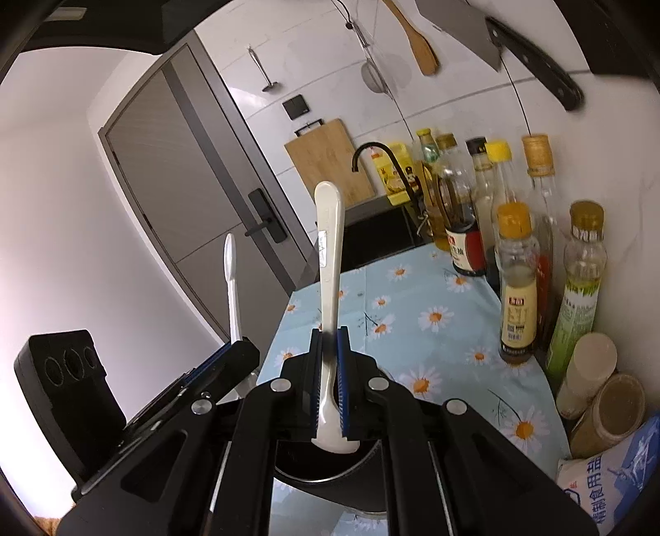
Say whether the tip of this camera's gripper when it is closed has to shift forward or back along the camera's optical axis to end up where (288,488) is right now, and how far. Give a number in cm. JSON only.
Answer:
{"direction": "forward", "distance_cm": 10.6}

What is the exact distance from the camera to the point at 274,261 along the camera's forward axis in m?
1.279

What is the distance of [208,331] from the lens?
1597mm

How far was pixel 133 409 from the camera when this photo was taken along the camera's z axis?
89.0cm

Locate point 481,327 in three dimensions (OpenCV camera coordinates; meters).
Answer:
(0.230, 0.080, 0.322)

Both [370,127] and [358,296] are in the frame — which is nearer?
[358,296]

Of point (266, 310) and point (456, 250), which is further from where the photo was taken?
point (266, 310)

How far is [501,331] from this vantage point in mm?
246

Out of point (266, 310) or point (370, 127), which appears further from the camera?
point (266, 310)

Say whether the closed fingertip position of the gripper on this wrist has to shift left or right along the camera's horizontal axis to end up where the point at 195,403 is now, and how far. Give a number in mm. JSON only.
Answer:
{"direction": "left", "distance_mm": 43}

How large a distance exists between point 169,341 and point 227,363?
4.987ft

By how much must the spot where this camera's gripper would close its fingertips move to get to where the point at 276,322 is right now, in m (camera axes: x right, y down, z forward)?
(-0.311, 0.260, 1.367)

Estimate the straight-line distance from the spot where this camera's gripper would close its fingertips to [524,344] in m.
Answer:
0.251

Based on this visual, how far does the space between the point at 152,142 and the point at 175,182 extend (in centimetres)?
29.2

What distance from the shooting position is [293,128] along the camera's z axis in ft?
3.007

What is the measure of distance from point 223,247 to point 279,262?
12.70 inches

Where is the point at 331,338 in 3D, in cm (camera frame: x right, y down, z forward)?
(0.2, 3.1, 11.9)

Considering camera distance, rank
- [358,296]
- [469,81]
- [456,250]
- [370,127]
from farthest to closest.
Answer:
[370,127], [358,296], [456,250], [469,81]

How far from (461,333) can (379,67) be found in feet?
3.031

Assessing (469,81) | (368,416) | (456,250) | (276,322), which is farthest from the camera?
(276,322)

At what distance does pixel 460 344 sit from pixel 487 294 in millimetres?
114

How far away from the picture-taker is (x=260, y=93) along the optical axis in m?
0.845

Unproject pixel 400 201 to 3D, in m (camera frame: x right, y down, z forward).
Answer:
(0.289, -0.284, 0.940)

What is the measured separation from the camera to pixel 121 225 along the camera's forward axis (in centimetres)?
115.0

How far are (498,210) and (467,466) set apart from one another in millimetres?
219

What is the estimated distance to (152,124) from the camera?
0.934 metres

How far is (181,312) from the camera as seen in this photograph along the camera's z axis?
4.736 feet
